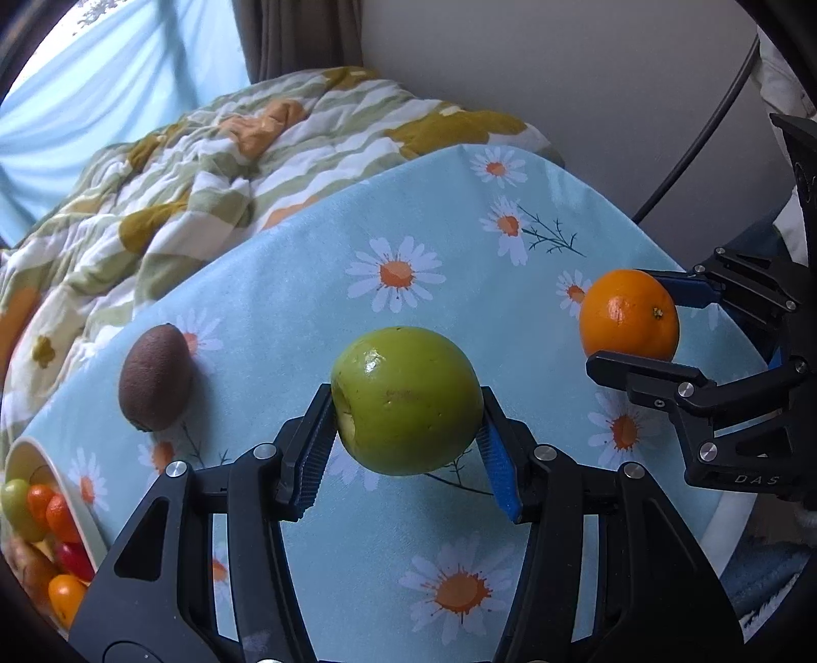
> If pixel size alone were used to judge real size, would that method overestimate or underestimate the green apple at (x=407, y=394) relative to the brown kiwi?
Overestimate
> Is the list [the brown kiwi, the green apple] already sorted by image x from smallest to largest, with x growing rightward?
Yes
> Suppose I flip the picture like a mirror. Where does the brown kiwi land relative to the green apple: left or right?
Right
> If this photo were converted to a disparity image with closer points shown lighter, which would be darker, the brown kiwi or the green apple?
The brown kiwi
